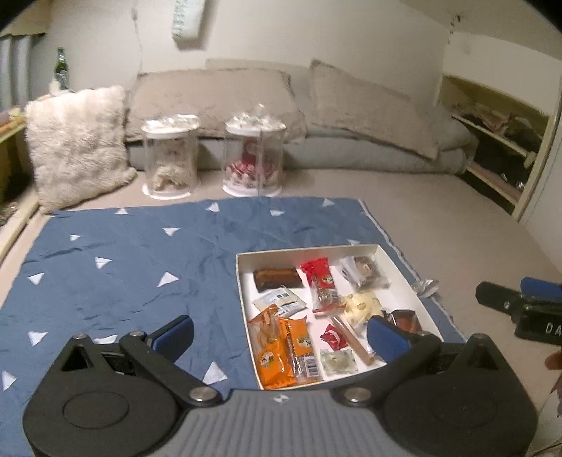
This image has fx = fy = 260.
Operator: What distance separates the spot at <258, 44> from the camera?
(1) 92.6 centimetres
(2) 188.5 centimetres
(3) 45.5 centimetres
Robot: (1)
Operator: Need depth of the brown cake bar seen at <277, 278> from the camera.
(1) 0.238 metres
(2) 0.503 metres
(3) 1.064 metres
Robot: (2)
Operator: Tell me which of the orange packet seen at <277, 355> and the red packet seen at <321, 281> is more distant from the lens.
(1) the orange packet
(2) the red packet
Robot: (2)
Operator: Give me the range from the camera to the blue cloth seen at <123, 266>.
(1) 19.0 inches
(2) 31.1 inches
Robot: (1)
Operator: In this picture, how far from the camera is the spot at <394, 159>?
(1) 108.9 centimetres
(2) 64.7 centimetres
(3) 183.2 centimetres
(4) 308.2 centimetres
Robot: (1)
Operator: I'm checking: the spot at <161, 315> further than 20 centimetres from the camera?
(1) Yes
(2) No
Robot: (1)
